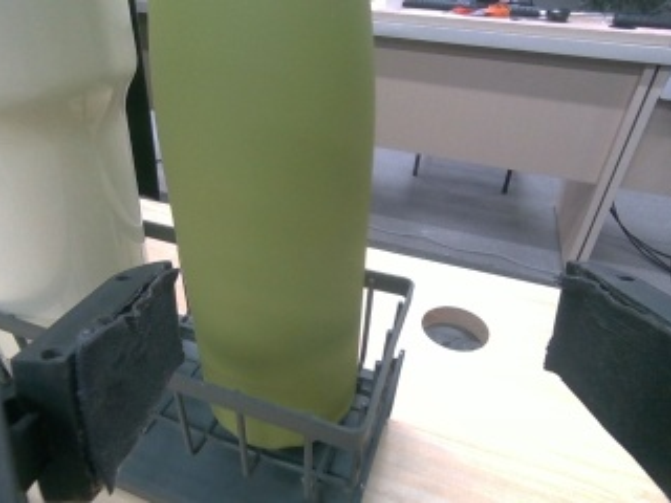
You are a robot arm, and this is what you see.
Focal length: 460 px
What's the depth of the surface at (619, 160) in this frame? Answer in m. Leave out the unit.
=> 1.335
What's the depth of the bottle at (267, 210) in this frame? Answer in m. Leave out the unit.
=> 0.131
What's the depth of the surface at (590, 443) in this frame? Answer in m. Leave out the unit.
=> 0.272
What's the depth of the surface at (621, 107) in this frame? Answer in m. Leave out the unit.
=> 1.270
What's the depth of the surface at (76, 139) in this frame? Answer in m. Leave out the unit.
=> 0.163
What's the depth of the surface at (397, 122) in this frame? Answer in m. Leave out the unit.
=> 1.491
